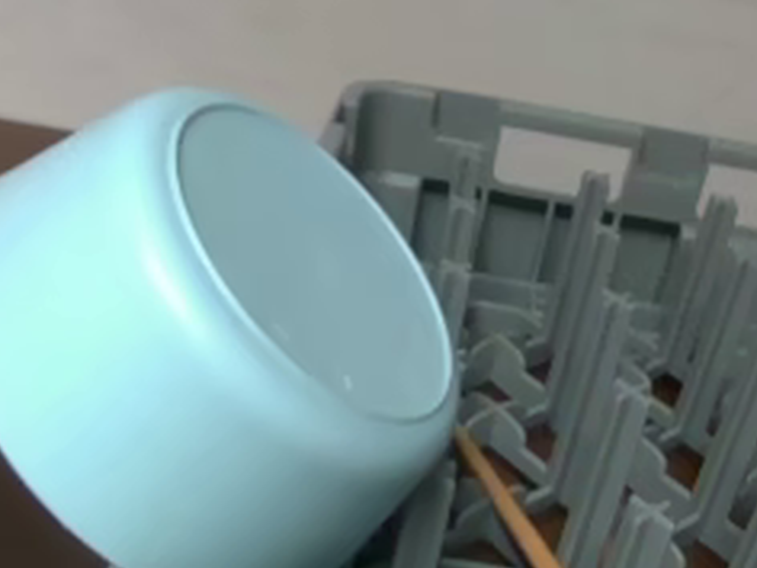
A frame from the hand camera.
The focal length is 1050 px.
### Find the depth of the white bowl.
Around 18.2 centimeters

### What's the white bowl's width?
Around 10.1 centimeters

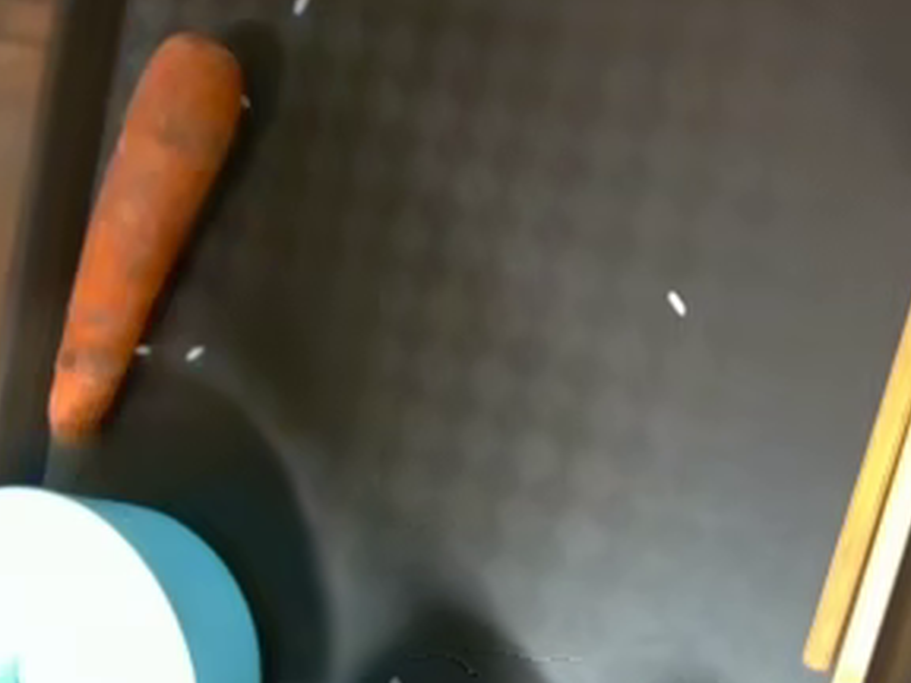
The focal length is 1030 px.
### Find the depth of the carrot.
Around 29.0 centimeters

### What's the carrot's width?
Around 2.5 centimeters

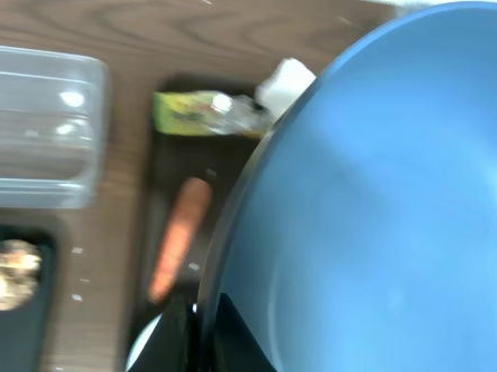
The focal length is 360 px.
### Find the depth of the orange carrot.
Around 38.8 centimeters

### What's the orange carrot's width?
Around 2.8 centimeters

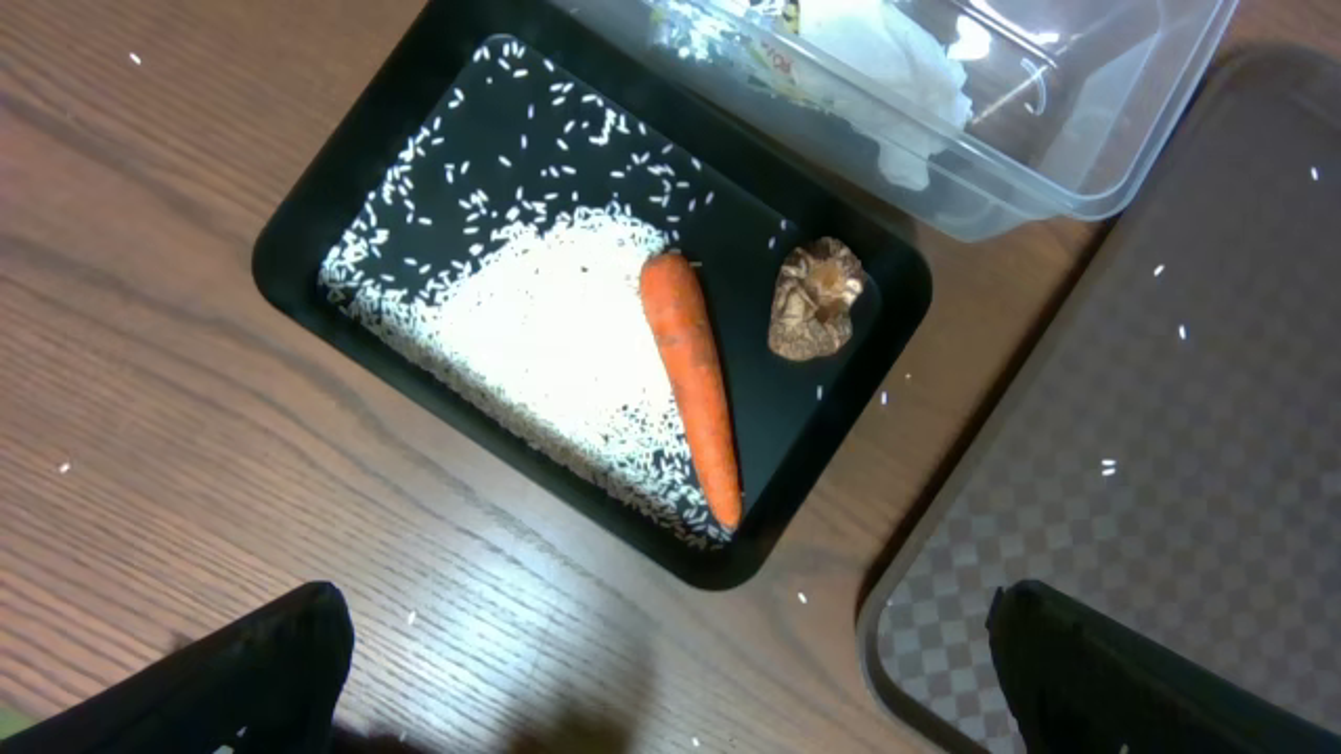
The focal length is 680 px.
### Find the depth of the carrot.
Around 32.5 centimeters

